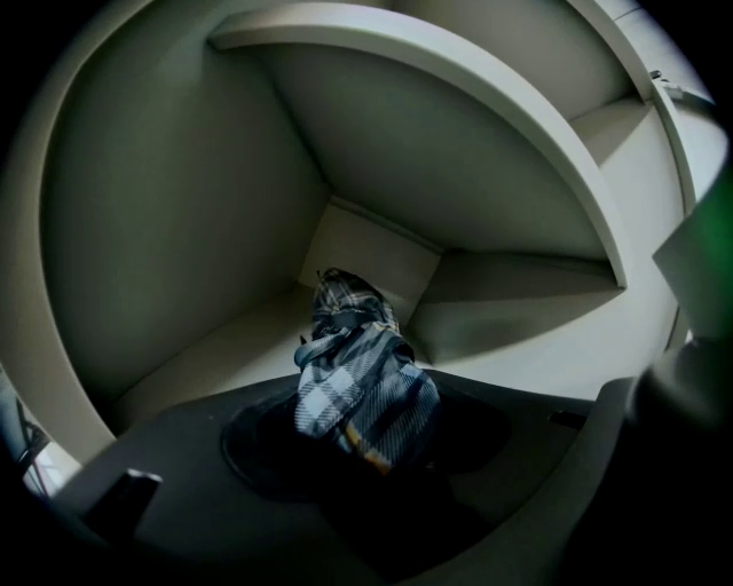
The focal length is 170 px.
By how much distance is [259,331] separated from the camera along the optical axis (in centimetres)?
18.3

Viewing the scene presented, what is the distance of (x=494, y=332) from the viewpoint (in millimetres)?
179

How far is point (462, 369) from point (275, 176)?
30.9cm

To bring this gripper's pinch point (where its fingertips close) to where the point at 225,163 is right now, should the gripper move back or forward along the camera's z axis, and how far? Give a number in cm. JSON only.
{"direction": "back", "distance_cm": 3.6}

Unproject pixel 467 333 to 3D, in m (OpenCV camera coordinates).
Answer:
(0.143, 0.061, 0.222)

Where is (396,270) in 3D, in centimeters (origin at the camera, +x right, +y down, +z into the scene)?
(6.9, -4.6, 39.3)

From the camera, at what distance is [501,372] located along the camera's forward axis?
148 mm

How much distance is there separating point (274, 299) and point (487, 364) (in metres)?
0.32

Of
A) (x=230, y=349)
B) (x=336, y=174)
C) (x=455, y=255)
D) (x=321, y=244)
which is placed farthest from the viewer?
(x=321, y=244)

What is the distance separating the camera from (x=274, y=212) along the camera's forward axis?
165 mm

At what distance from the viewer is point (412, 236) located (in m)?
0.36

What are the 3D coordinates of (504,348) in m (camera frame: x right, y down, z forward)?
(0.152, 0.064, 0.156)

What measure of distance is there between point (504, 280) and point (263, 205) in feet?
0.94

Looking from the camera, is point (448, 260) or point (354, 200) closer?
point (354, 200)

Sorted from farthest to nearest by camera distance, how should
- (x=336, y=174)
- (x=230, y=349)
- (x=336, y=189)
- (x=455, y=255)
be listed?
(x=455, y=255) → (x=336, y=189) → (x=336, y=174) → (x=230, y=349)

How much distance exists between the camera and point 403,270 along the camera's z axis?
39.3 cm

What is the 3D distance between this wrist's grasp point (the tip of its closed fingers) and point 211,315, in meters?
0.16

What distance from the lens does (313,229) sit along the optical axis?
12.83 inches

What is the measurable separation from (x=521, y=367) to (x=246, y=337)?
28.5 centimetres

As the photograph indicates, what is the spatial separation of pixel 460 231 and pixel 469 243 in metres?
0.04

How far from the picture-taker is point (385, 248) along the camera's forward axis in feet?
1.25

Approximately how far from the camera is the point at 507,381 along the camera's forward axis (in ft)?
0.44

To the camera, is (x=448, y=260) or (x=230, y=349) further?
(x=448, y=260)

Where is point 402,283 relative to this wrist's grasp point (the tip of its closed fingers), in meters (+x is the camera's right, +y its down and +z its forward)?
(0.075, -0.071, 0.290)

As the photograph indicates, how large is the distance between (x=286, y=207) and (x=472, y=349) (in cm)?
29.6

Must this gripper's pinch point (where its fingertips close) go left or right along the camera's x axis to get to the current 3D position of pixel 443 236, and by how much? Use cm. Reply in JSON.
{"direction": "right", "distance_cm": 11.9}
